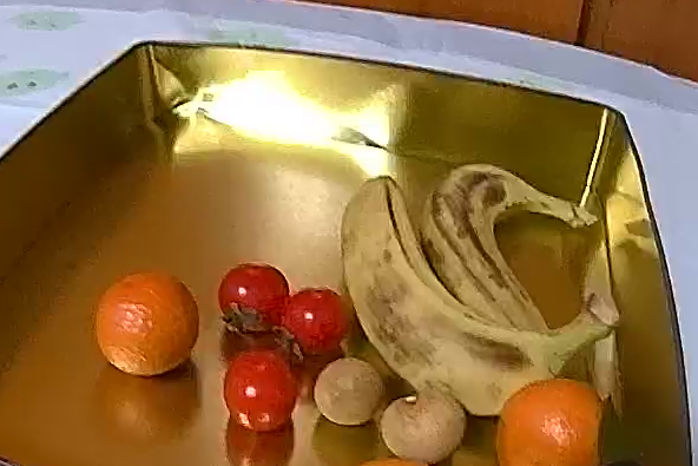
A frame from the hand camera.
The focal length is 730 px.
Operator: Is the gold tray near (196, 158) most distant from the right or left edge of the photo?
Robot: Right.
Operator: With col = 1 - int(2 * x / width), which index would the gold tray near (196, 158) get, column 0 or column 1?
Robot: Column 1.
